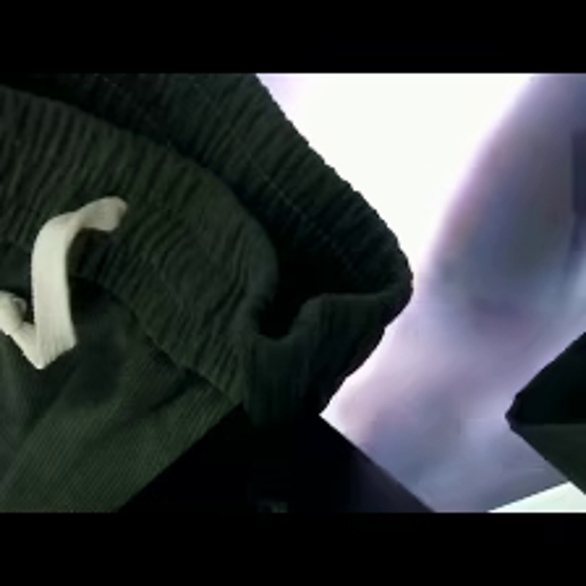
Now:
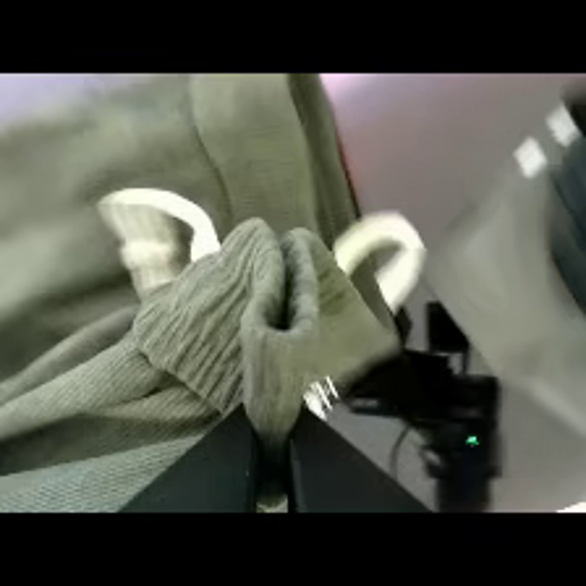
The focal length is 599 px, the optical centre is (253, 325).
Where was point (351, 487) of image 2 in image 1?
on the gripper
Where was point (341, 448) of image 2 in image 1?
on the gripper
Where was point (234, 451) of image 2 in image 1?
on the gripper
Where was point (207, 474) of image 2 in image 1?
on the gripper
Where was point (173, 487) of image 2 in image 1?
on the gripper
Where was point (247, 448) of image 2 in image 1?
on the gripper
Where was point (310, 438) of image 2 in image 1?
on the gripper
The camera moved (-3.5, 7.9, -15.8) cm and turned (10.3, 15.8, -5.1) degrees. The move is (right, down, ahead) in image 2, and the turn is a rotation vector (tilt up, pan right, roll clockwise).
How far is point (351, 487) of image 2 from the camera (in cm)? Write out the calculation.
Same point in image 1: it moves with the camera, so can't triangulate
Estimated depth ≈ 10.9 cm
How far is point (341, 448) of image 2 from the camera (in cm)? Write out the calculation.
Same point in image 1: it moves with the camera, so can't triangulate
Estimated depth ≈ 12.7 cm
